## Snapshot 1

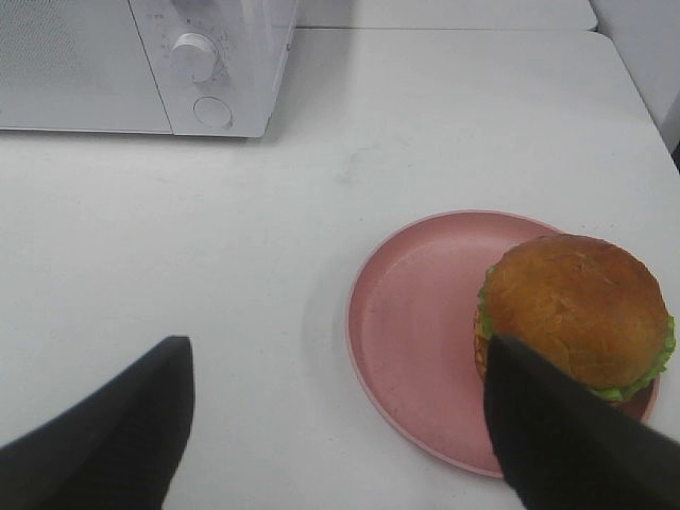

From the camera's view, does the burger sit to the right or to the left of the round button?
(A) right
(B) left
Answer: (A)
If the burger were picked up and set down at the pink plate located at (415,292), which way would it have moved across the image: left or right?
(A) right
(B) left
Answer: (B)
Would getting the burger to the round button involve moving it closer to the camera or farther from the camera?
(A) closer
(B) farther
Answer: (B)
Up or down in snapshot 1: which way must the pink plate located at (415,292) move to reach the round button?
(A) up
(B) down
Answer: (A)
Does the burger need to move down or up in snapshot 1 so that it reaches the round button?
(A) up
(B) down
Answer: (A)
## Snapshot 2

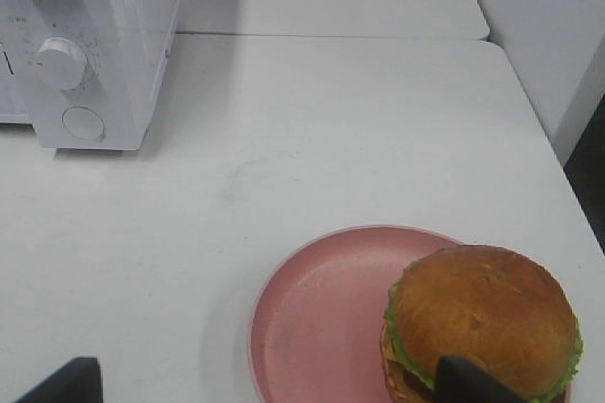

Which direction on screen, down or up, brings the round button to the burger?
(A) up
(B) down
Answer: (B)
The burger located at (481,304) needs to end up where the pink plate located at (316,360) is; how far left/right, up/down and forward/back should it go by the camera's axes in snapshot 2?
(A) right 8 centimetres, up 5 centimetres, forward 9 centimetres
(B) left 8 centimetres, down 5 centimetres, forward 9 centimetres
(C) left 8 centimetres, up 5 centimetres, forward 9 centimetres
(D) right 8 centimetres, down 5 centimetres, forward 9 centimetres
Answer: (B)
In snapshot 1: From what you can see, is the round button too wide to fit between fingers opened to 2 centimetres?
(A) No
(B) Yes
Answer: (B)
